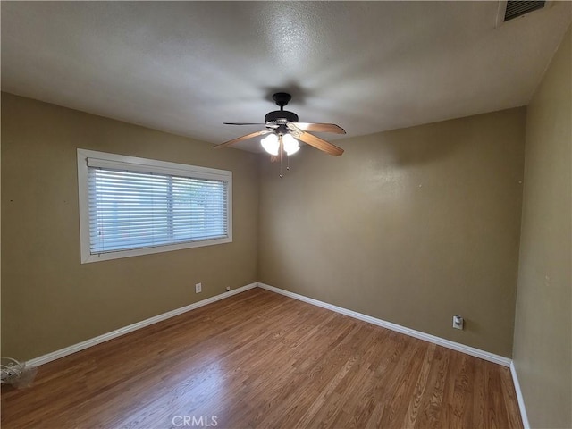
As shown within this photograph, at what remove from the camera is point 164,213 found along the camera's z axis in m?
3.04

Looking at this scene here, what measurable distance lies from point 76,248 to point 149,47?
2.05 metres

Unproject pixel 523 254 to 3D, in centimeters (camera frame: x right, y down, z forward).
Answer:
(199, 33, 203)

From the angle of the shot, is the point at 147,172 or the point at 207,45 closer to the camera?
the point at 207,45

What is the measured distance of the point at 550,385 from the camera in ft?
4.17

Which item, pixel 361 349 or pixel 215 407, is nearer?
pixel 215 407

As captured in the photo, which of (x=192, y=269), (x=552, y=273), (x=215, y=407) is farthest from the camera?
(x=192, y=269)

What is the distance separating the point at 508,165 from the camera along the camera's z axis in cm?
220

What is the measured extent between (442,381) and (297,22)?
9.24 feet

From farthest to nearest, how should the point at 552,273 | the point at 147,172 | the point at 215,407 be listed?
the point at 147,172 → the point at 215,407 → the point at 552,273

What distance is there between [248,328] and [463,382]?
211 centimetres

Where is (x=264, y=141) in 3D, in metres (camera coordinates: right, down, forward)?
(-0.18, -0.61, 2.04)

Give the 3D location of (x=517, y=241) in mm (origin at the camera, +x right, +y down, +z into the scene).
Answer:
(2085, 246, 2178)

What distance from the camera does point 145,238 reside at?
287cm

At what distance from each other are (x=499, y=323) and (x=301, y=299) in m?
2.31

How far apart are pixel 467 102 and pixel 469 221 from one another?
111 centimetres

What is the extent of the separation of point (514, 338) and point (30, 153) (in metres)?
4.58

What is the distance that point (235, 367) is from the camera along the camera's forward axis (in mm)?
2186

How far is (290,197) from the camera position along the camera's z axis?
3.82 metres

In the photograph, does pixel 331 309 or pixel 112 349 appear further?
pixel 331 309

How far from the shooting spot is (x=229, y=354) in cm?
238

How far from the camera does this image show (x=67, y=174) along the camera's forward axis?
229 cm

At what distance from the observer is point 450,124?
248cm
